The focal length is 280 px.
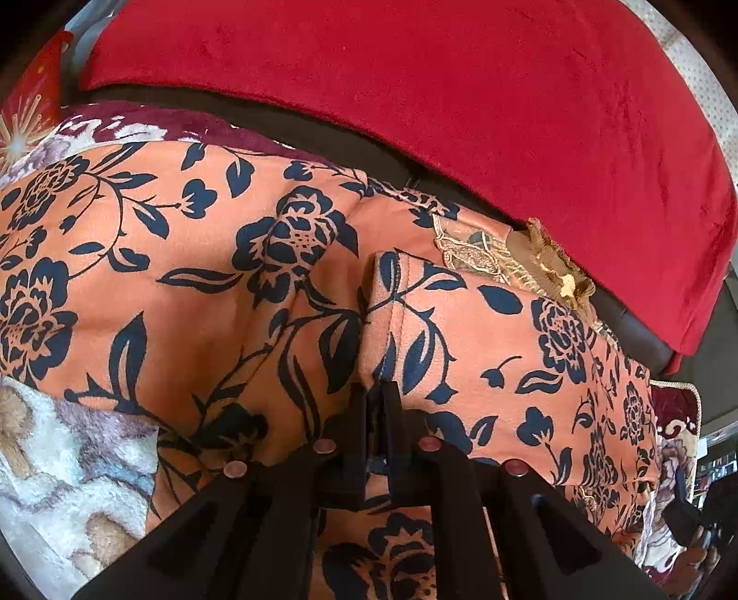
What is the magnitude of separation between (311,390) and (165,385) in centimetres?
6.1

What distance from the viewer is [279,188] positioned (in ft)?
0.510

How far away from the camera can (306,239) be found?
148 mm

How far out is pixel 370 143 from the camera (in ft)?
0.716

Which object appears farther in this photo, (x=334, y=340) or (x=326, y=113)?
(x=326, y=113)

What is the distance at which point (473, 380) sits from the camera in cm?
13.7

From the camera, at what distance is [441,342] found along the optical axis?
0.138 m

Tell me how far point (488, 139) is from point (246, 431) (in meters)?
0.286

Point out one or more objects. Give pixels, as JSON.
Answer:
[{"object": "orange floral garment", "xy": [258, 276]}, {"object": "red cushion", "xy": [461, 93]}]

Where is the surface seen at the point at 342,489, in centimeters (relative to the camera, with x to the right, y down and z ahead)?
(-0.7, 5.0, 6.9)

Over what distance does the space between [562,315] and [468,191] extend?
13.9 cm

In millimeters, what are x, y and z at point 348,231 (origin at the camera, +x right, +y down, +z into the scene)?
(-12, -49, 164)

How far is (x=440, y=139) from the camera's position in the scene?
0.700 ft

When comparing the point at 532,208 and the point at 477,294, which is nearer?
the point at 477,294

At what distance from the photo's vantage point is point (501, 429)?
12.8cm

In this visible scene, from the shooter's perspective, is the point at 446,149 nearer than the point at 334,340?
No

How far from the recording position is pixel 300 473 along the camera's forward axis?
70mm

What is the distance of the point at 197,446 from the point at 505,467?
0.111 m
